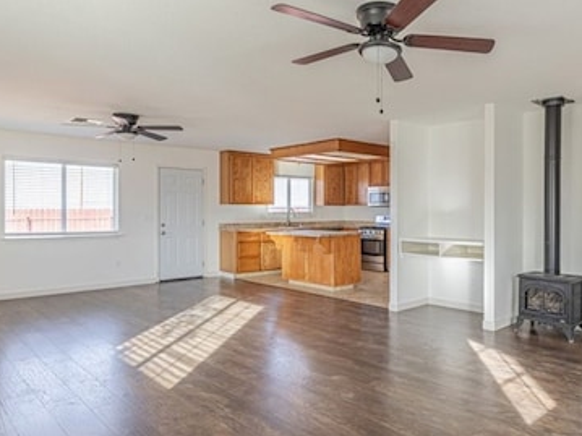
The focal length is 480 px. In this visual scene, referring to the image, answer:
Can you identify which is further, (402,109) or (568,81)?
(402,109)

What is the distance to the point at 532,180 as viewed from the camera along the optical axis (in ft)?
17.6

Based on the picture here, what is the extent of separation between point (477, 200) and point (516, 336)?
191 cm

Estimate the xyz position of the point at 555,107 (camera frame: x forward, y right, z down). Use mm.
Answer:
(4682, 2782, -1168)

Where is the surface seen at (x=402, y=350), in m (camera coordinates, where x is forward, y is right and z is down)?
(4.44, 1.06, 1.25)

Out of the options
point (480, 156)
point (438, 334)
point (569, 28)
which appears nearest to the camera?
point (569, 28)

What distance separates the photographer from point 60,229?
845 cm

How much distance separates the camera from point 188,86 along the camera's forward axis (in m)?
4.79

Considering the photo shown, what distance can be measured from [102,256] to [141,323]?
303 centimetres

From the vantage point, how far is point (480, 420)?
290cm

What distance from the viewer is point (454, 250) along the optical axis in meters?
5.79

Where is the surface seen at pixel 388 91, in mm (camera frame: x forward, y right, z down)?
(4625, 963, -1238)

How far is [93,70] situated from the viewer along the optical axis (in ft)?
14.3

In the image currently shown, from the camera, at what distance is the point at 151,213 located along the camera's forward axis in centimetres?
927

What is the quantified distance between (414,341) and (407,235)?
1.81 m

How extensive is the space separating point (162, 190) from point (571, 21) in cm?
783

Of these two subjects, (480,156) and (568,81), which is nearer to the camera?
(568,81)

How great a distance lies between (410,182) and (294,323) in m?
2.36

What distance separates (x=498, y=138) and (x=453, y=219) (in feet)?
5.00

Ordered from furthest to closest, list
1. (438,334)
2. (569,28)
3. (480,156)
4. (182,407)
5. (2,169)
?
(2,169), (480,156), (438,334), (182,407), (569,28)

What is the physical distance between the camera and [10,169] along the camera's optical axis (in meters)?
8.06

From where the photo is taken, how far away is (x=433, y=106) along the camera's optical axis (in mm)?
5172
